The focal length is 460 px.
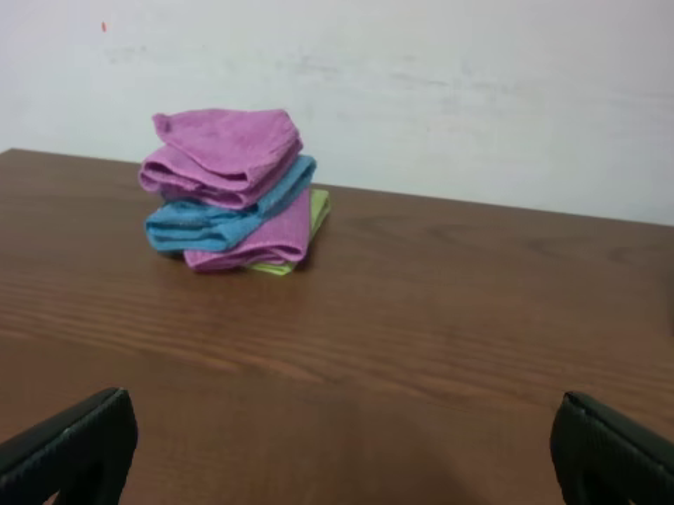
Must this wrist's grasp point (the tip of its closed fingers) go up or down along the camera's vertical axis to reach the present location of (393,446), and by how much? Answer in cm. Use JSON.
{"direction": "down", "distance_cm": 8.7}

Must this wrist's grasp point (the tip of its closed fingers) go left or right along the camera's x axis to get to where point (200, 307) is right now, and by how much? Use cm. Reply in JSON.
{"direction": "left", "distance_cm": 11.6}

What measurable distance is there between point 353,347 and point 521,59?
422mm

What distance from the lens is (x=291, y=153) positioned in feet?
1.477

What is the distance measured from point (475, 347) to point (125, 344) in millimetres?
272

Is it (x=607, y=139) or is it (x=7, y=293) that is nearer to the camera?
(x=7, y=293)

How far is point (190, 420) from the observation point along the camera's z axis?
0.290 metres

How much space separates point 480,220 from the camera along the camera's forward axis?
566 millimetres

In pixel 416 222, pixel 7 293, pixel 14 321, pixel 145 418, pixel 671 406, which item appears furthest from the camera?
pixel 416 222

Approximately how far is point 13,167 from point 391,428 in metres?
0.627

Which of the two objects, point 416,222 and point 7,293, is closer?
point 7,293

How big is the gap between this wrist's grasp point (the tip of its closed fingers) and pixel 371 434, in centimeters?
21.2

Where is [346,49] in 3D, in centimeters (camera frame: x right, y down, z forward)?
(1.2, -25.8, 57.9)

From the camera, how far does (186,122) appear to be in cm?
44.3

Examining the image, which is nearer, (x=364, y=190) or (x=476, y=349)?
(x=476, y=349)

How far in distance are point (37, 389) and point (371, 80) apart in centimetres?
49.1

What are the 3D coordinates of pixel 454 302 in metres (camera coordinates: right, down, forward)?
(0.107, 0.046, 0.416)

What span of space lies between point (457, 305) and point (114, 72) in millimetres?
565

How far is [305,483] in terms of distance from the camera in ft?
0.848

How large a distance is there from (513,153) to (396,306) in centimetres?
32.0

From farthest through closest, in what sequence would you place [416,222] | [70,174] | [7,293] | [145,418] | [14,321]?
[70,174]
[416,222]
[7,293]
[14,321]
[145,418]

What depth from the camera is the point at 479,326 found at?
1.279 ft

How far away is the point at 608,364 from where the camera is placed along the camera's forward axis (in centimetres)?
35.8

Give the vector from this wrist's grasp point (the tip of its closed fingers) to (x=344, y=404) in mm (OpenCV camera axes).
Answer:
(6, 69, 213)

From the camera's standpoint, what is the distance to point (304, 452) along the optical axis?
10.87 inches

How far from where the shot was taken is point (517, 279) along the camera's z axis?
1.495 ft

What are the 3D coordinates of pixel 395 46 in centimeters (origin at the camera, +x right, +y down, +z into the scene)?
(7.3, -25.7, 56.8)
